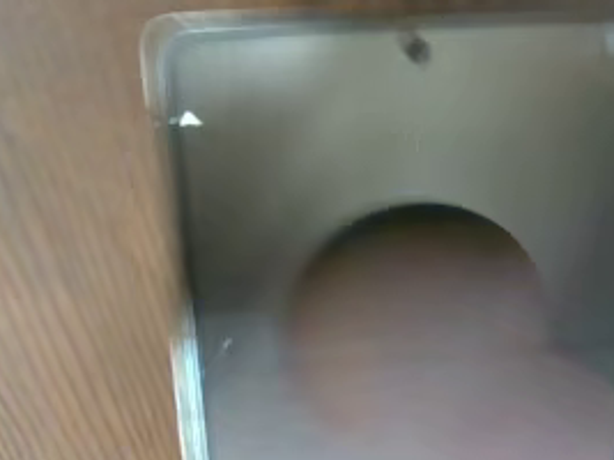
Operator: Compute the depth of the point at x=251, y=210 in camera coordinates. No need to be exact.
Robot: 0.23 meters
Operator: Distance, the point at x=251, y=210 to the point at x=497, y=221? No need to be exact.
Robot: 0.09 meters
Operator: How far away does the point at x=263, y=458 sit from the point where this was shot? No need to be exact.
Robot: 0.30 meters
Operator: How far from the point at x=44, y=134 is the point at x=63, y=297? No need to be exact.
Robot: 0.05 meters
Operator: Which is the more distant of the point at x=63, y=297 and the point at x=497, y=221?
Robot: The point at x=497, y=221
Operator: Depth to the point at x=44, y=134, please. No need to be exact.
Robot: 0.20 meters
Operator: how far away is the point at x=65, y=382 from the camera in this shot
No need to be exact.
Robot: 0.25 meters
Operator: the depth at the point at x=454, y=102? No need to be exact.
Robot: 0.24 meters
